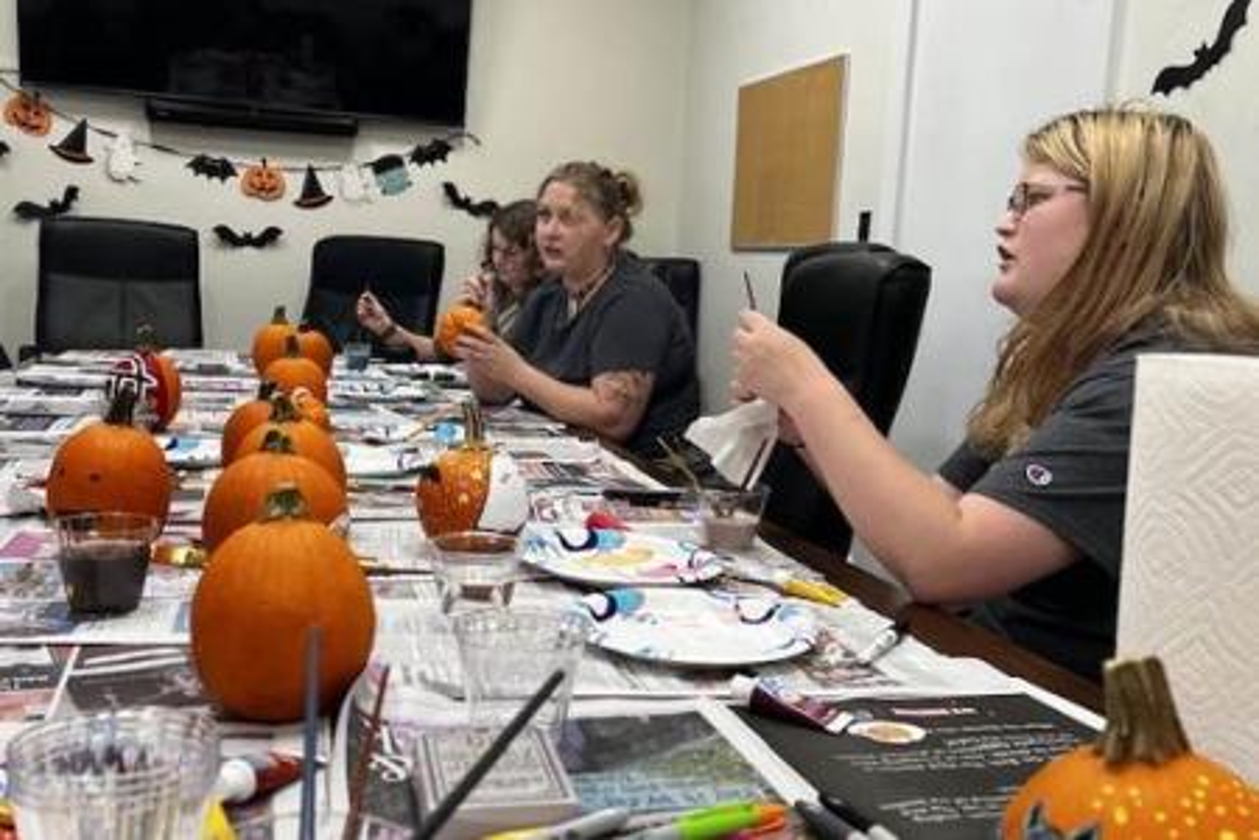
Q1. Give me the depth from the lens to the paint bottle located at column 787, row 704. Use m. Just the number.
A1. 1.40

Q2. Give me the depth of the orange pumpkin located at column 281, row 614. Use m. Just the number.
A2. 1.35

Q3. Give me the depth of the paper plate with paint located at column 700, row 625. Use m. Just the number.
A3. 1.61

